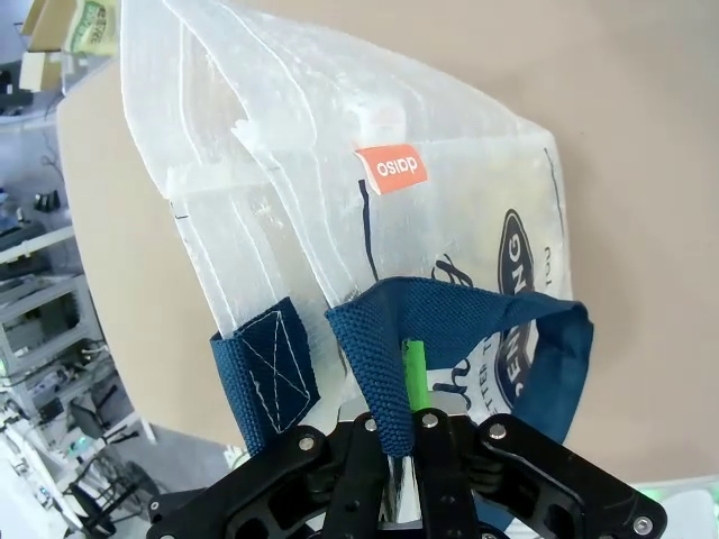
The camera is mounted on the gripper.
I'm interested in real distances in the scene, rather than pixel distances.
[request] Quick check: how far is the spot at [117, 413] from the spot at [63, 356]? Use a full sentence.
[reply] The direct distance between the spot at [117, 413] and the spot at [63, 356] works out to 0.44 meters.
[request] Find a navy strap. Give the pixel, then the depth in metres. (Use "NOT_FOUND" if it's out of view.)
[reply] [376, 349], 0.10 meters
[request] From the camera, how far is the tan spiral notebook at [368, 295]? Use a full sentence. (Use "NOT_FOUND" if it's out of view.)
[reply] NOT_FOUND
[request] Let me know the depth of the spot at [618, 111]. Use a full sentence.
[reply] As far as I can tell, the spot at [618, 111] is 0.28 meters from the camera.
